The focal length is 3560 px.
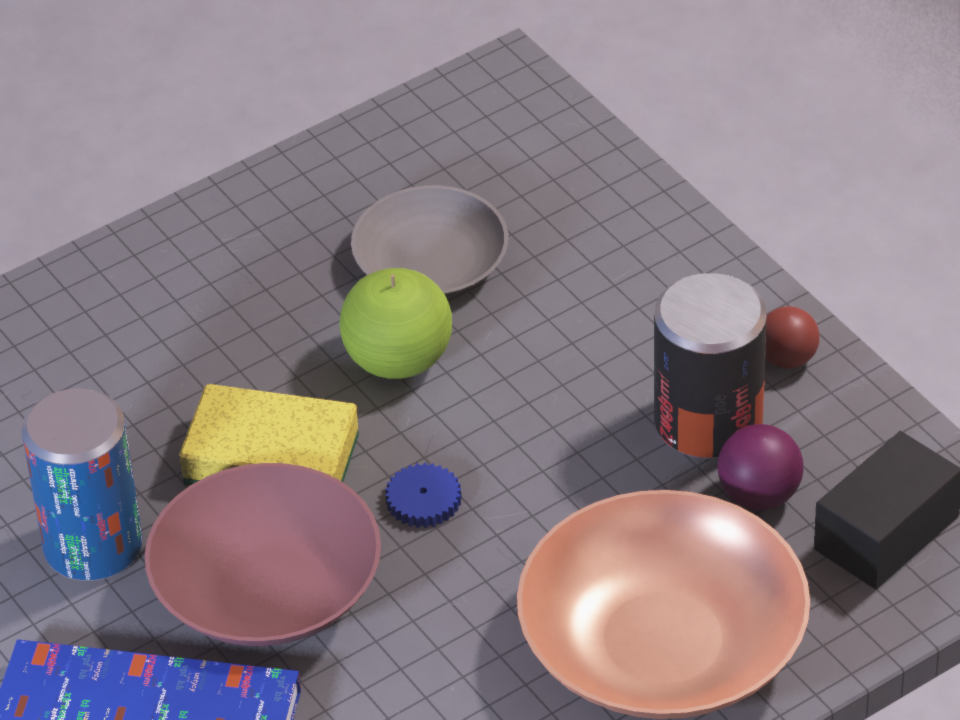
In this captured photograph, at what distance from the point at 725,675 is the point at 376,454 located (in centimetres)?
30.4

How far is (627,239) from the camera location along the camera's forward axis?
2550 millimetres

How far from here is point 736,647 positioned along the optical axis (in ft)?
7.475

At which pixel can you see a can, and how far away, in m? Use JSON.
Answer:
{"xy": [82, 484], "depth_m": 2.269}

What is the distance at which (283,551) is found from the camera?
2.349m

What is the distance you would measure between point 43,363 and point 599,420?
39.2 cm

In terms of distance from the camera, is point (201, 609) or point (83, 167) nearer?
point (201, 609)

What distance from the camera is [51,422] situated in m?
2.275

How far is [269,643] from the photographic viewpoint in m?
2.256

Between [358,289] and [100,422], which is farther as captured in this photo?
[358,289]

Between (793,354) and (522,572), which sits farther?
(793,354)

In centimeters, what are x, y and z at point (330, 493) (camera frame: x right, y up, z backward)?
(-9.8, -8.8, -234.5)

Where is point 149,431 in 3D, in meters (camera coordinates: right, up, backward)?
(-0.226, -0.049, -2.434)

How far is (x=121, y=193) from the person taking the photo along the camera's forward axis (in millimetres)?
3708

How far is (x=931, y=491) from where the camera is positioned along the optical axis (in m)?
2.309

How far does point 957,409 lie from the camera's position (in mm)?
3454

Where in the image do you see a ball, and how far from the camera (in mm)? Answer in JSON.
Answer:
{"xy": [790, 337], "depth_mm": 2425}

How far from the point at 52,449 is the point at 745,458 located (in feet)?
1.478

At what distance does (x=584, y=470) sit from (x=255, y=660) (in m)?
0.267
